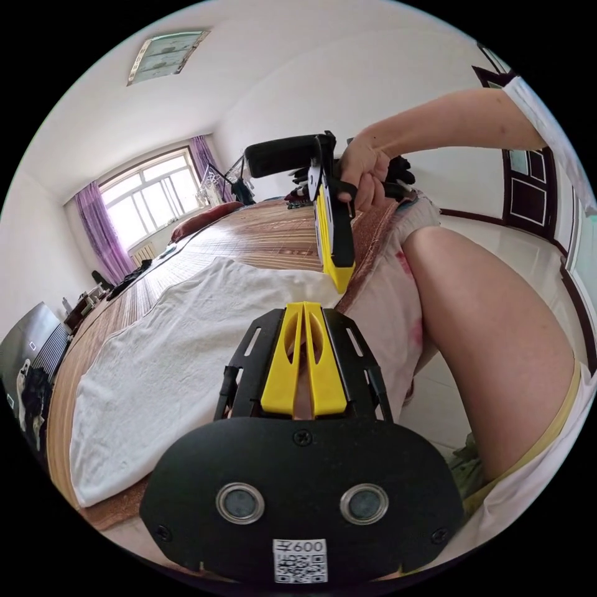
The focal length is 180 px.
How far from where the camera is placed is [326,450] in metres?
0.044

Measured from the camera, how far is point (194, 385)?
0.571ft

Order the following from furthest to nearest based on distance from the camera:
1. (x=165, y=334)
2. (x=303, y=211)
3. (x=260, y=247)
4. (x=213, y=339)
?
(x=303, y=211) → (x=260, y=247) → (x=165, y=334) → (x=213, y=339)

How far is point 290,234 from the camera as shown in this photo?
466 millimetres

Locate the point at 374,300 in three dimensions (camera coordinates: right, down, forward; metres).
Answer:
(0.100, -0.006, 0.230)

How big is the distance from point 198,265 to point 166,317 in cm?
30.7

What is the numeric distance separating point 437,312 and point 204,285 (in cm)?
48.6

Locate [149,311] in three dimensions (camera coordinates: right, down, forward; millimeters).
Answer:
(-445, 21, 399)

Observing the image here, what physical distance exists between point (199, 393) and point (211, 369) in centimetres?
3.4

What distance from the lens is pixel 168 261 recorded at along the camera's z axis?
0.894 m

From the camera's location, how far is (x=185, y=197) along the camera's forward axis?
3.138m

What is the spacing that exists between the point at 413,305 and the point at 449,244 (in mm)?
122

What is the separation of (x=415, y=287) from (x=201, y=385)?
1.155 ft

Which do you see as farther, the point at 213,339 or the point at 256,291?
the point at 256,291

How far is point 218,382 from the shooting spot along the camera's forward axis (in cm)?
16.9

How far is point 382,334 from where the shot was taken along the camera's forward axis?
8.38 inches

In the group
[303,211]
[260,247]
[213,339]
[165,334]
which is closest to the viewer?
[213,339]

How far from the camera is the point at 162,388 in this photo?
0.595ft

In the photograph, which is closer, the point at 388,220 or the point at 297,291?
the point at 297,291

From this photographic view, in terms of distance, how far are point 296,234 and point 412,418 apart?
36.08 inches

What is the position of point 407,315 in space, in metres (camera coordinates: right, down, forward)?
(0.170, 0.018, 0.254)

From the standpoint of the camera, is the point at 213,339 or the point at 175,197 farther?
the point at 175,197

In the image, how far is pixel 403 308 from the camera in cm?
25.1
